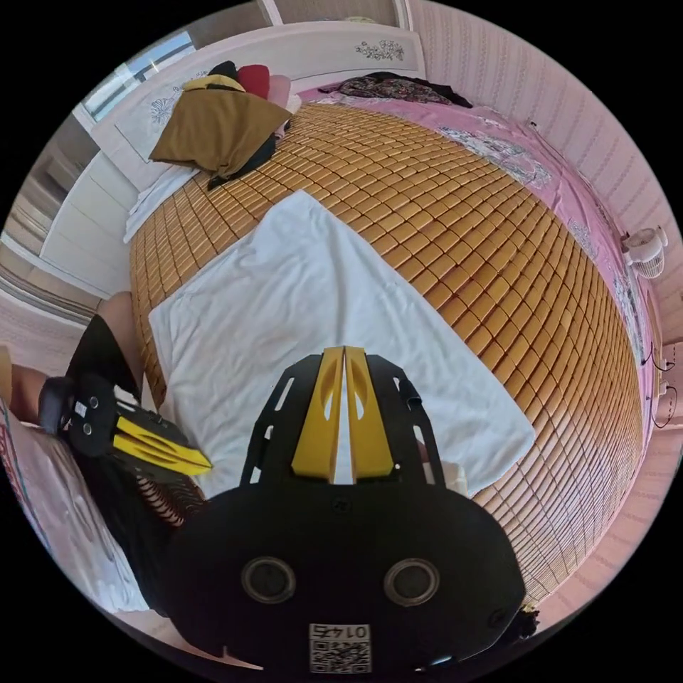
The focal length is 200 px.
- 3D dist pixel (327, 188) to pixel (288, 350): 263 mm
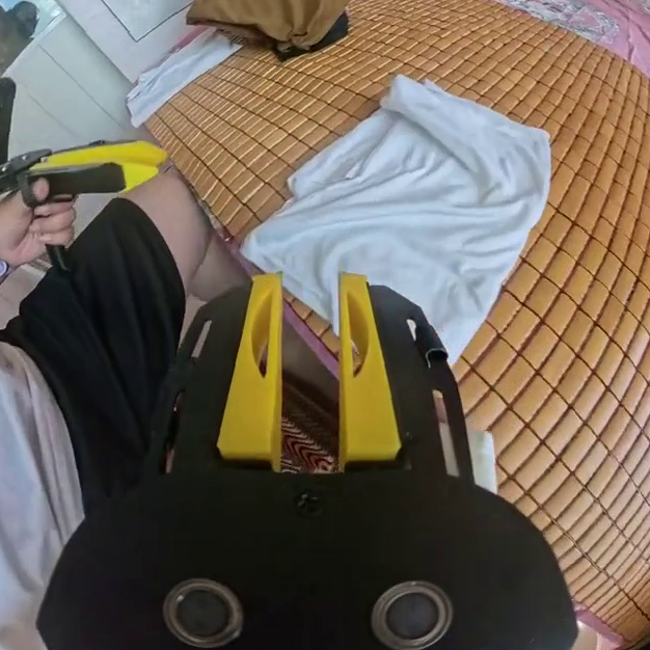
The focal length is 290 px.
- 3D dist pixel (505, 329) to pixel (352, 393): 225 mm
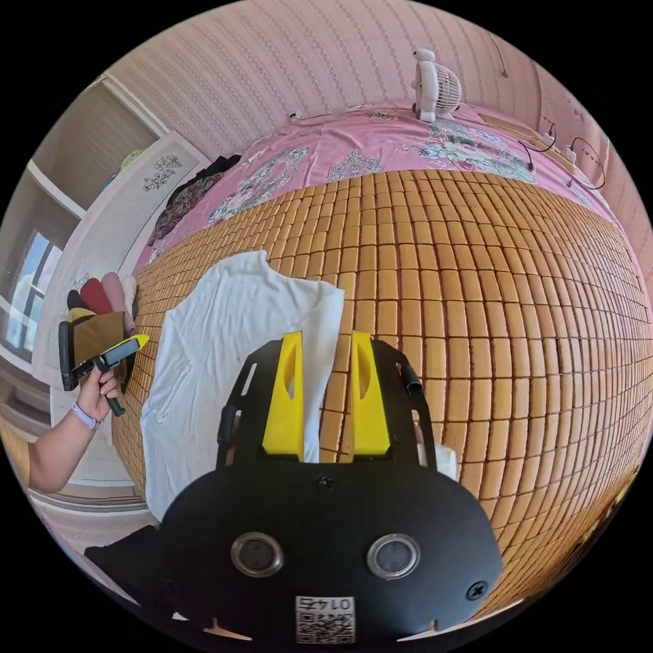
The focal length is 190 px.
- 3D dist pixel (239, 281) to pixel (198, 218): 528 mm
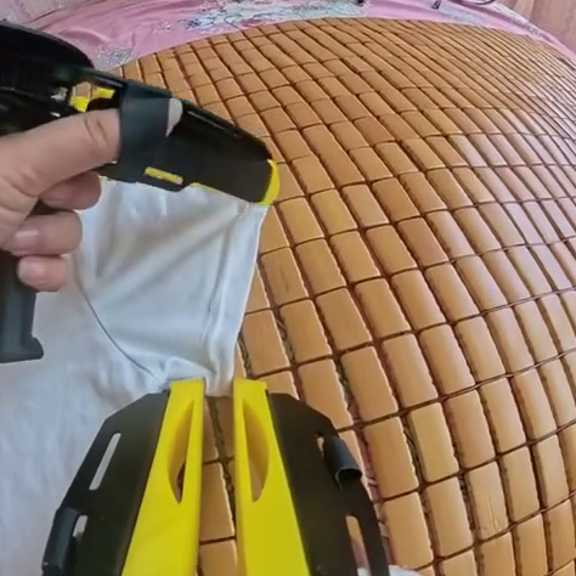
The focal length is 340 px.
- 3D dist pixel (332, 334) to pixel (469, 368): 81 mm
